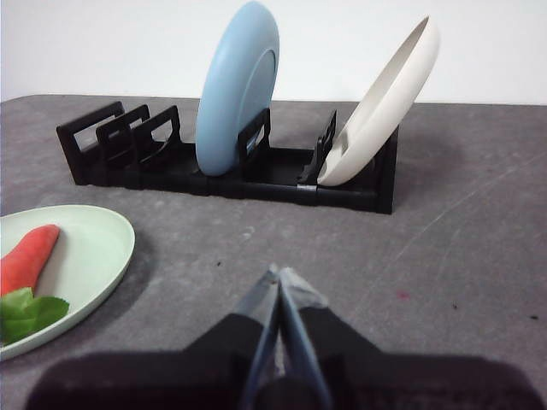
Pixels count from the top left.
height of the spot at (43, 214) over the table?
2.4 cm
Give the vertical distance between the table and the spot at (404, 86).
13.9 cm
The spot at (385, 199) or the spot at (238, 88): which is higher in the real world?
The spot at (238, 88)
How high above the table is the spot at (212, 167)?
4.4 cm
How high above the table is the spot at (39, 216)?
2.3 cm
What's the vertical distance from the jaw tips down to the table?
13.3 cm
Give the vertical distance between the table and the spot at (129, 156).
2.5 cm
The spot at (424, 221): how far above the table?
0.0 cm
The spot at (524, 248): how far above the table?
0.0 cm
